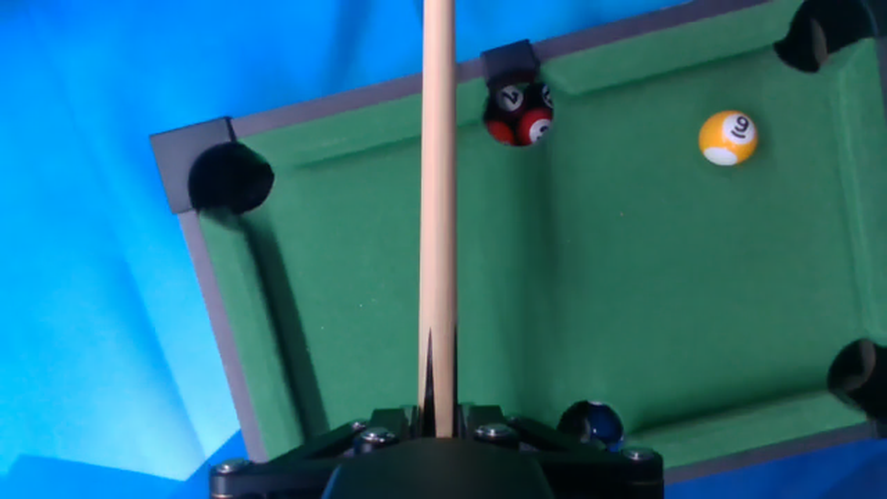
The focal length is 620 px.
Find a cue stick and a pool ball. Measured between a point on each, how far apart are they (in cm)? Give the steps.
Cue stick: at (441, 172), depth ≈ 19.6 cm
Pool ball: at (728, 133), depth ≈ 28.9 cm
Difference across the image ≈ 13.4 cm
Depth difference = 28.9 - 19.6 = 9.3 cm
Straight-line distance = √(difference across the image² + depth difference²) = √(13.4² + 9.3²) = 16.3 cm
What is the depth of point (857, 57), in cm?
29.2
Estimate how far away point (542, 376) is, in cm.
33.1
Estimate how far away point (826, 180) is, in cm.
31.4
